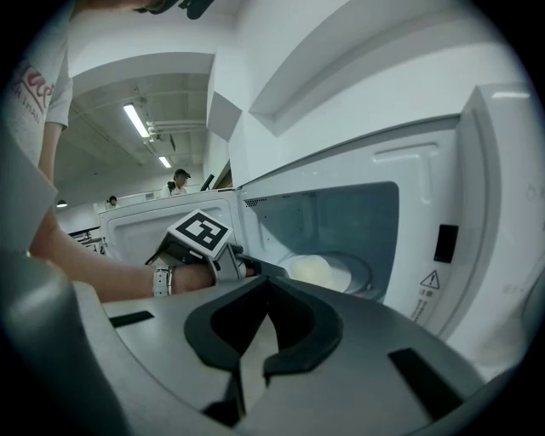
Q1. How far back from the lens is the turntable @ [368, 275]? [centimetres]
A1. 21.0 centimetres.

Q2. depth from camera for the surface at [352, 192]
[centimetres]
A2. 32.4 centimetres.

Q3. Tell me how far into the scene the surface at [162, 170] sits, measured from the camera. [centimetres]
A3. 428.7 centimetres.

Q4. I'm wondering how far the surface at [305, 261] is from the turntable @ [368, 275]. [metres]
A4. 0.138 metres.

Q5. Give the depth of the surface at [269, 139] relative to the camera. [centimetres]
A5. 67.7 centimetres.

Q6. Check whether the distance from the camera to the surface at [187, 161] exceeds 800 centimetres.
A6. No.

